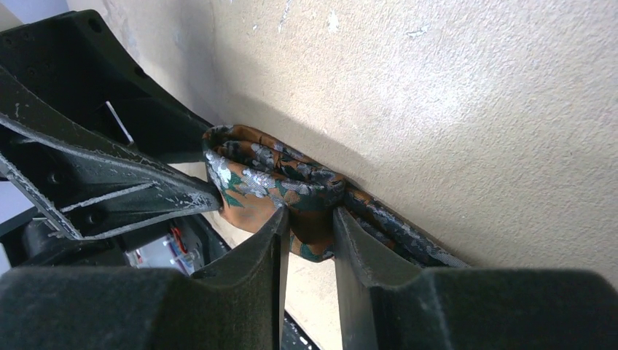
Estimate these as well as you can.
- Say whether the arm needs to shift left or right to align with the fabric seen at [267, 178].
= left
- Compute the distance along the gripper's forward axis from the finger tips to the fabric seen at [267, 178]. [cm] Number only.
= 0.8
